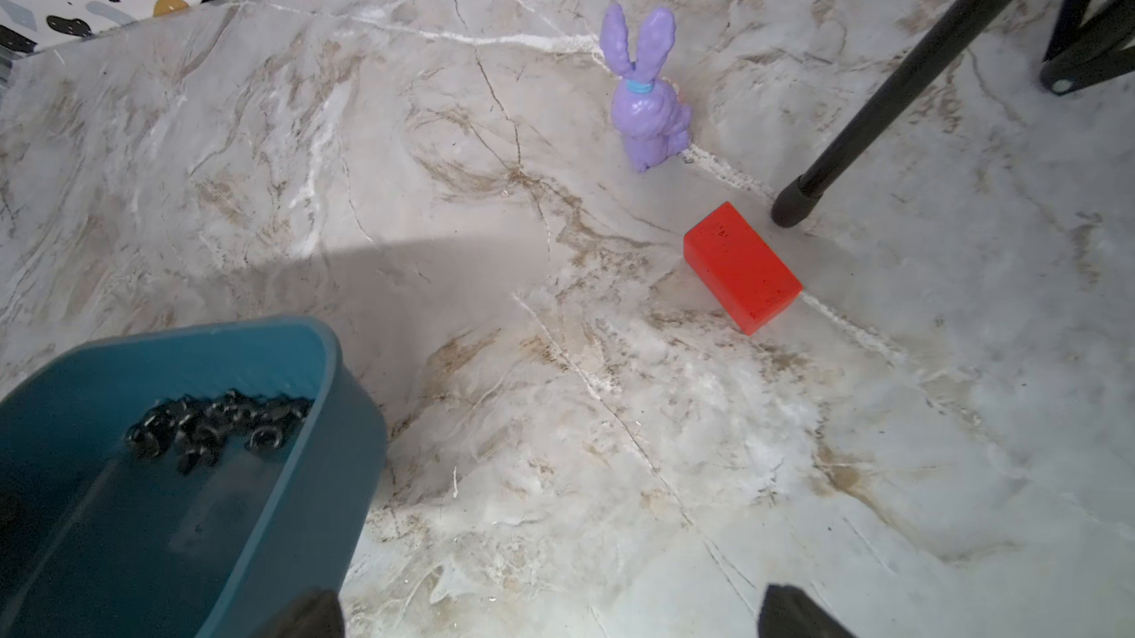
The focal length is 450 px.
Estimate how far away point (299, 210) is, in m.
0.35
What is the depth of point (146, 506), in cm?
26.3
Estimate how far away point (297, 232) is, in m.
0.35
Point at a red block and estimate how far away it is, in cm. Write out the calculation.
Position in the image: (741, 270)
Opposite edges: (702, 221), (776, 313)
Apparent size = √((776 − 702)² + (313 − 221)²) = 118 px
True size ≈ 5.7 cm
Distance from the camera = focal length × true size ÷ apparent size = 450 × 5.7 ÷ 118 = 21.7 cm
